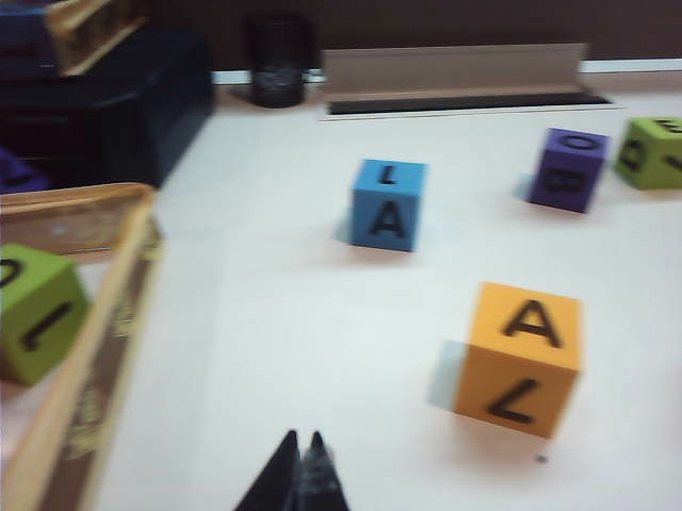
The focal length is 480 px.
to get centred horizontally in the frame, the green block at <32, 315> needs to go right.
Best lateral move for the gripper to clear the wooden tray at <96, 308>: right.
